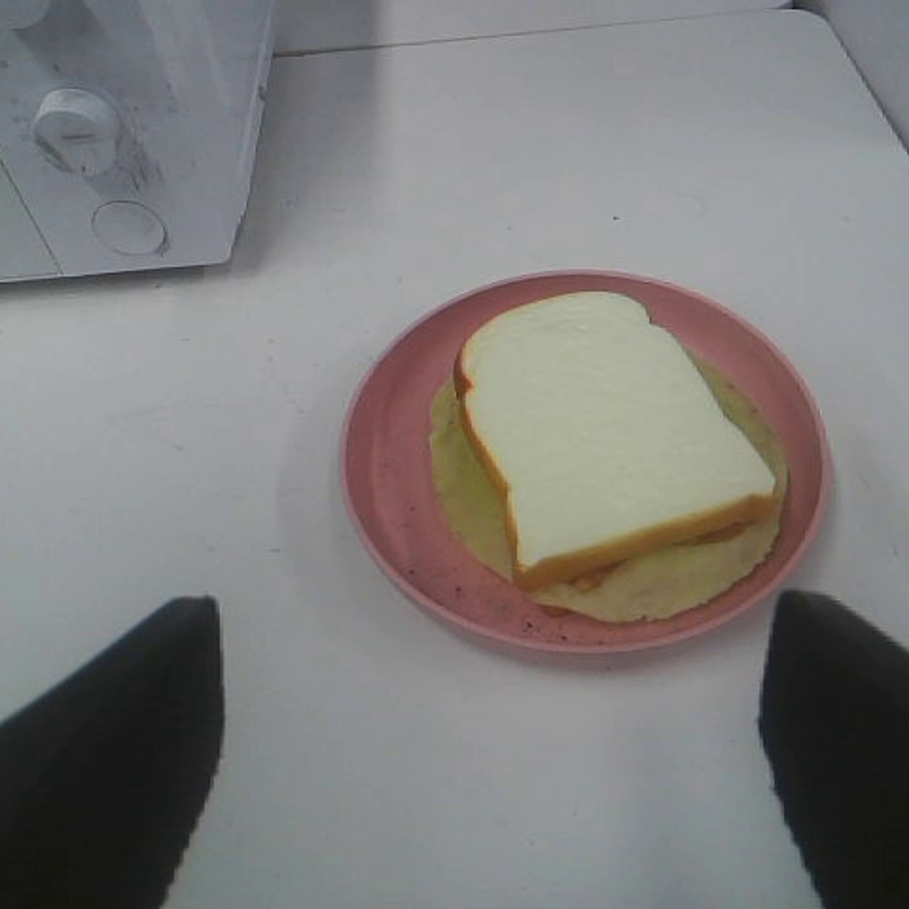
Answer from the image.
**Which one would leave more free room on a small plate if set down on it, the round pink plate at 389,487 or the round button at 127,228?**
The round button.

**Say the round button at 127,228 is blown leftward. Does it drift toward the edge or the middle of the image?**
The edge.

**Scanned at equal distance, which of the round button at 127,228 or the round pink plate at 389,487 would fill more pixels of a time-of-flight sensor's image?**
The round pink plate.

